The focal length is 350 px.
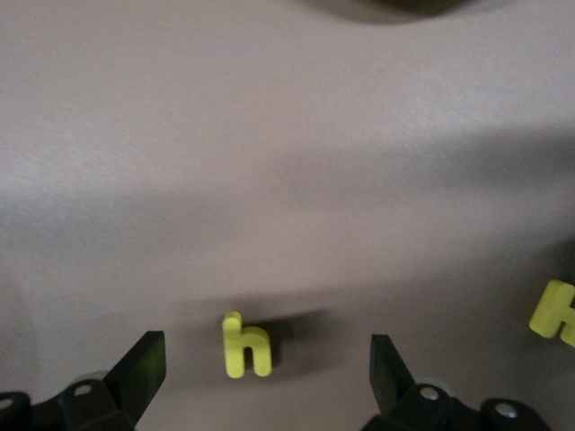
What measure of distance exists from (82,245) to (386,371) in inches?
6.07

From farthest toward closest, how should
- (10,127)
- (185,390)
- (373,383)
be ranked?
(185,390)
(10,127)
(373,383)

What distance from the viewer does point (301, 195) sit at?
0.582 ft

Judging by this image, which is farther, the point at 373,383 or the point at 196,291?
the point at 196,291

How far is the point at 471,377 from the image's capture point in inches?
7.75

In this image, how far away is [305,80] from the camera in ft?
0.557

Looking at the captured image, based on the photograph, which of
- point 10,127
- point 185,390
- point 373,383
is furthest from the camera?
point 185,390

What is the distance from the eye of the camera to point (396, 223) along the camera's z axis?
0.182m

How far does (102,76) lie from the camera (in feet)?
0.540

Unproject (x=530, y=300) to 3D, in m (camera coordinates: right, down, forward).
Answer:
(0.134, 0.045, 0.192)

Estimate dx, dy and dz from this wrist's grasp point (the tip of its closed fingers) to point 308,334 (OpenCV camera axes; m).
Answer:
(0.020, 0.000, 0.024)

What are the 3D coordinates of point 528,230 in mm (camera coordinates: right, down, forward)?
(129, 6, 187)

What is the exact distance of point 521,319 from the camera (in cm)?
19.4

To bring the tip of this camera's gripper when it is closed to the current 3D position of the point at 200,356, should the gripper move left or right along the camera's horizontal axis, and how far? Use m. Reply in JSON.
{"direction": "left", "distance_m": 0.038}

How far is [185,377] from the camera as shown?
0.615 feet

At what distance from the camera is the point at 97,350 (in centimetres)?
18.2

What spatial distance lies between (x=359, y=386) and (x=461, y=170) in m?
0.130

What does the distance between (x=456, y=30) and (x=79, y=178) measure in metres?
0.200

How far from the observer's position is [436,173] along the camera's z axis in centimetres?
18.0

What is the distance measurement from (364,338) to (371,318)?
12 millimetres

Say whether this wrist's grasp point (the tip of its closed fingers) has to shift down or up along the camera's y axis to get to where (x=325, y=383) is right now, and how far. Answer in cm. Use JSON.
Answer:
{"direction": "down", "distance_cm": 2.9}

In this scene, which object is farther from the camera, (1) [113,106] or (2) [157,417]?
(2) [157,417]

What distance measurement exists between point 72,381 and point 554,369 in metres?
0.269

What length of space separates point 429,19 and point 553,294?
0.519 feet

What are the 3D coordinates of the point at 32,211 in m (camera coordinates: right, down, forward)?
(-0.128, -0.004, 0.171)

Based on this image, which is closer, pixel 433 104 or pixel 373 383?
pixel 373 383

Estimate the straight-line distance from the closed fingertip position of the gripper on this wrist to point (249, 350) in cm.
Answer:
2.9
